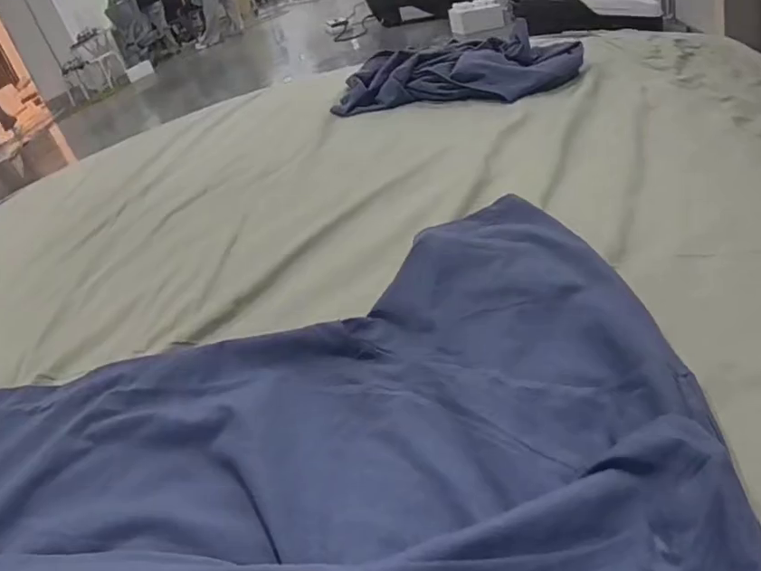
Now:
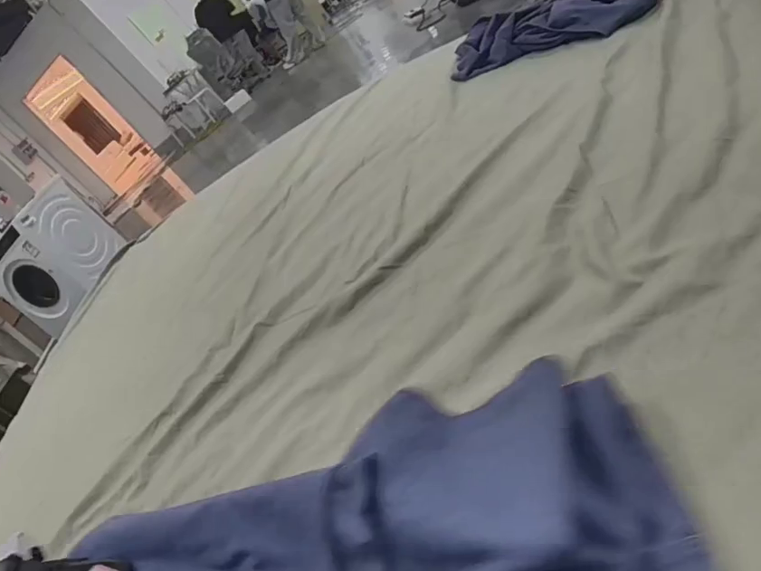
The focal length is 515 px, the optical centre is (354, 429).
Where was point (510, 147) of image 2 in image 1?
[360, 214]
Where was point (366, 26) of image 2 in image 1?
[290, 24]
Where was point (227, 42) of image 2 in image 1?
[145, 9]
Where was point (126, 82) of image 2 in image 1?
[37, 28]
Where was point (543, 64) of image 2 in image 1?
[431, 118]
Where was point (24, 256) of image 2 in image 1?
out of view
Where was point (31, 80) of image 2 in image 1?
out of view
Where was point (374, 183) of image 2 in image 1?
[206, 220]
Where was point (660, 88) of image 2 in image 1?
[549, 179]
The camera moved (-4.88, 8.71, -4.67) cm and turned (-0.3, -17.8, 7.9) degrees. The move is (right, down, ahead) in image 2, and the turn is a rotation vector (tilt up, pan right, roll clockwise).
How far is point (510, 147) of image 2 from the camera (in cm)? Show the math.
Match in image 1: (360, 214)
Lens distortion: too large to triangulate
Estimated depth ≈ 46.2 cm
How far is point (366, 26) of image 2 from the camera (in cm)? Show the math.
Match in image 1: (290, 24)
Lens distortion: too large to triangulate
Estimated depth ≈ 429.7 cm
